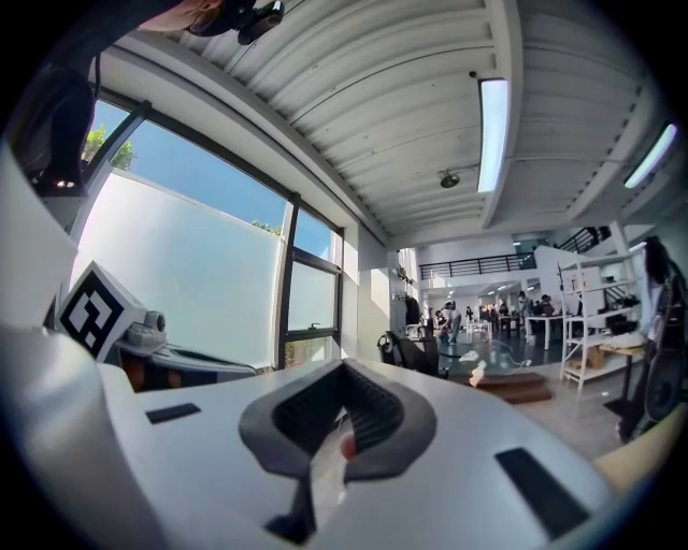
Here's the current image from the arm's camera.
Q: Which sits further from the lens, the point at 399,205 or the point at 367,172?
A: the point at 399,205
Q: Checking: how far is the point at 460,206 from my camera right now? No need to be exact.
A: approx. 2.0 meters
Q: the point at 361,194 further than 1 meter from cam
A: yep
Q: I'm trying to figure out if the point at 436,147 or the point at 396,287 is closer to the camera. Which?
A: the point at 436,147
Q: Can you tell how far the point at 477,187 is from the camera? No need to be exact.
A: approx. 1.3 meters
